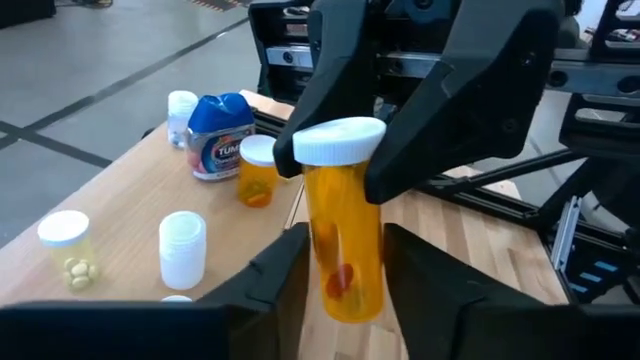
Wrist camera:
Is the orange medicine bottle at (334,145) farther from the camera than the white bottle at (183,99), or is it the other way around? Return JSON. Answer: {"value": "white bottle"}
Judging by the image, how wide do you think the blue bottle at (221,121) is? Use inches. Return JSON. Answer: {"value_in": 2.3}
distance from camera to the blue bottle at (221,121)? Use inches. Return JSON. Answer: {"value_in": 12.6}
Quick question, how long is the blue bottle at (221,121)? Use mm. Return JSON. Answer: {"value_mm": 90}
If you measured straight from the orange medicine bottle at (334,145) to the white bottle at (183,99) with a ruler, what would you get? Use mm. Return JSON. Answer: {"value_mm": 322}
